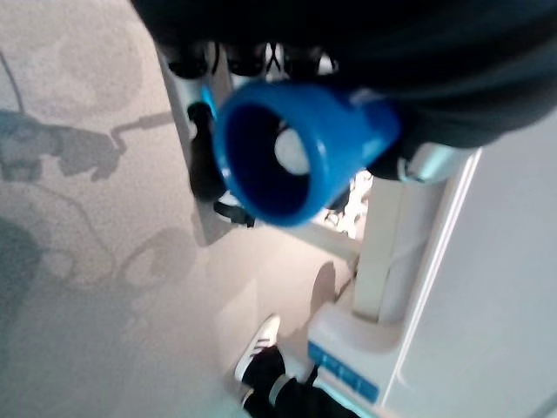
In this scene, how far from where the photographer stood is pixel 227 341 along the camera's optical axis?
92.7 centimetres

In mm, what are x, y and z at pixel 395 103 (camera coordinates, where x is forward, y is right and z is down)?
(77, 31, -34)

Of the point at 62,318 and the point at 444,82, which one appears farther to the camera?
the point at 62,318

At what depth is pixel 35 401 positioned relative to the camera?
52.6 centimetres

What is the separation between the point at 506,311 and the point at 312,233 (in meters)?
0.387

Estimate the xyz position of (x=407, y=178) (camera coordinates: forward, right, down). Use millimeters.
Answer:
(91, 41, -15)

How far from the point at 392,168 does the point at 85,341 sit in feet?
2.294

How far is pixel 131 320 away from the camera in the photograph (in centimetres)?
62.7

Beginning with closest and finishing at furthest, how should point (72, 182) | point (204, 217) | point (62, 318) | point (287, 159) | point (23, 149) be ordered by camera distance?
point (287, 159)
point (23, 149)
point (72, 182)
point (62, 318)
point (204, 217)

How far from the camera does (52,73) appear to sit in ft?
1.315

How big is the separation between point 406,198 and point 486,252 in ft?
0.289

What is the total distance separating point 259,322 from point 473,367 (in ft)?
2.840

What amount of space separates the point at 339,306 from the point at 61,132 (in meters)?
0.520

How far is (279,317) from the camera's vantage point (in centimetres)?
112.8

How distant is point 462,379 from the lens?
28.1 centimetres

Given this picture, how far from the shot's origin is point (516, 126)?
63mm

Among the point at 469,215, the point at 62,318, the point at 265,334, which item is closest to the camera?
the point at 469,215

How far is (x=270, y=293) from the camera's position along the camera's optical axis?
3.435 ft

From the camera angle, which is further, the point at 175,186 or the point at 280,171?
the point at 175,186

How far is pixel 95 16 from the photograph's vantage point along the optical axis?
419 millimetres

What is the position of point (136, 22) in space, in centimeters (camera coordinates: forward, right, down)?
(46.8, -25.5, -34.6)

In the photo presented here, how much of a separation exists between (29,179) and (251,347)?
789 millimetres

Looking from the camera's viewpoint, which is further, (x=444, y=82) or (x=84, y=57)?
(x=84, y=57)
